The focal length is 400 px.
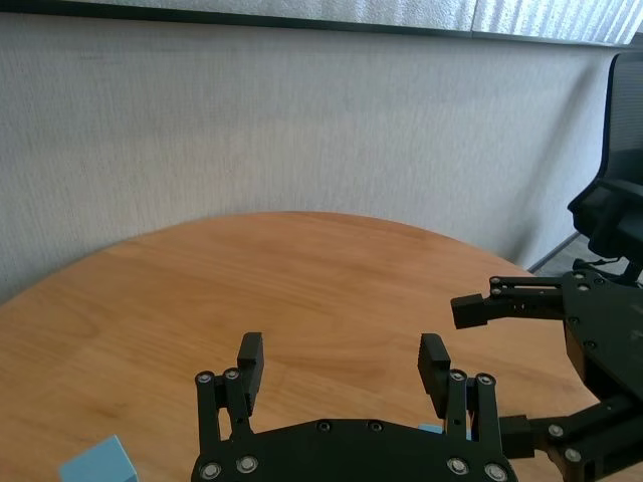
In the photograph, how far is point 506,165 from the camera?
1.196 meters

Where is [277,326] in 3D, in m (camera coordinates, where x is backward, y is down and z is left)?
(-0.361, 0.075, 0.036)

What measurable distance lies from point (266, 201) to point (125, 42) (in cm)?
28.2

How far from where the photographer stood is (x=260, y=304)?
1.273ft

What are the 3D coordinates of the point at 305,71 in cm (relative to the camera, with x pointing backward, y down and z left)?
(-56.3, -24.9, 1.6)

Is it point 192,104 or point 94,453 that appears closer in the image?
point 94,453

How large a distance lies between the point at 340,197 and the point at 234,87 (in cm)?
29.4

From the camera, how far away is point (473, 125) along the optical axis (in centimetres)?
95.9

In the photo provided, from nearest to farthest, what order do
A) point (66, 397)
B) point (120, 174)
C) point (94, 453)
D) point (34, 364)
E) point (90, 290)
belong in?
point (94, 453), point (66, 397), point (34, 364), point (90, 290), point (120, 174)

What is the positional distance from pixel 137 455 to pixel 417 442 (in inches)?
8.40

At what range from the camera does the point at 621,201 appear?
4.157ft

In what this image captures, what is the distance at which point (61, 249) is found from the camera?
43.8 cm

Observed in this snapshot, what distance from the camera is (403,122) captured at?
76.4cm

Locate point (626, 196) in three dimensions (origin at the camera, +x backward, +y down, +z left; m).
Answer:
(-1.194, -0.150, -0.947)

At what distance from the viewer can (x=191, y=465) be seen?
244 millimetres

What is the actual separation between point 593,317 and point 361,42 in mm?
554

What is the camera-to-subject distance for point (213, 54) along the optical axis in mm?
465

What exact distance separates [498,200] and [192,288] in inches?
44.72

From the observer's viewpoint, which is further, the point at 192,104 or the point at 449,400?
the point at 192,104

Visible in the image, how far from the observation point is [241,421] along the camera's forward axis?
0.410ft

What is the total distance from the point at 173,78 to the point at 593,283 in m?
0.443

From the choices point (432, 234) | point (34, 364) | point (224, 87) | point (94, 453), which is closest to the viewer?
point (94, 453)

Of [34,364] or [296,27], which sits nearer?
[34,364]
